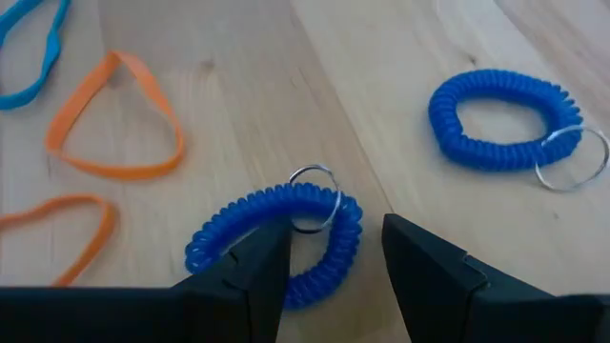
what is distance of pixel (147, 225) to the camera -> 11.2 centimeters
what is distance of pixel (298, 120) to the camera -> 12.6 centimeters
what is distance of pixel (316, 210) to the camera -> 10.7 centimeters
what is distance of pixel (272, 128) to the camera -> 12.5 centimeters
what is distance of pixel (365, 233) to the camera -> 10.9 centimeters
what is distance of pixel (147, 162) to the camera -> 12.1 centimeters
